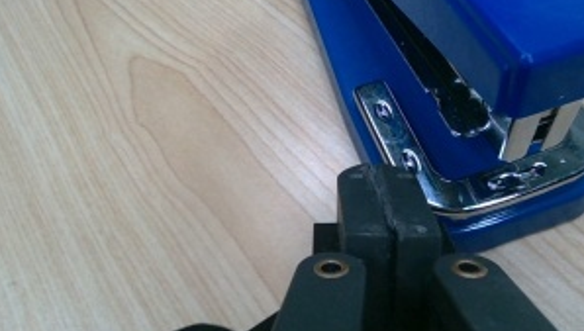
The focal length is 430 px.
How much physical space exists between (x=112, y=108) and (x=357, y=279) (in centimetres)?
12.0

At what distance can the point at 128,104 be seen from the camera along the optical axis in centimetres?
15.5

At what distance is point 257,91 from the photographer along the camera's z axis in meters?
0.147

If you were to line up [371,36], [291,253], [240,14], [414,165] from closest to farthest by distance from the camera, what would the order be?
[414,165]
[291,253]
[371,36]
[240,14]

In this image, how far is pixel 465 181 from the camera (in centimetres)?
9.7

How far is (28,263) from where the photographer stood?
127 mm

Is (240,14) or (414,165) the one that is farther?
(240,14)

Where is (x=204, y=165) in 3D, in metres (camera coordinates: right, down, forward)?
(-0.026, 0.000, 0.134)

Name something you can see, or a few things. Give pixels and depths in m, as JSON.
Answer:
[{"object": "stapler", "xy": [494, 34], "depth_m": 0.059}]

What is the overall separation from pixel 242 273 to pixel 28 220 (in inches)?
2.76

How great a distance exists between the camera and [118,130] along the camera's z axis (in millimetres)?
149

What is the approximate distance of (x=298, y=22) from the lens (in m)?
0.163

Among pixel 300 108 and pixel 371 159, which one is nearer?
pixel 371 159

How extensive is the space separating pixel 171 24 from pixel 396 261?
0.142m

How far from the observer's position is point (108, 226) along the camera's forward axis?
0.421 ft

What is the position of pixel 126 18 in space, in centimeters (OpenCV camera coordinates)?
(-6.6, -6.0, 18.3)

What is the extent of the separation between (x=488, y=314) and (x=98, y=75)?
0.514ft

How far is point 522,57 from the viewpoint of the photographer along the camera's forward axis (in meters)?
0.066
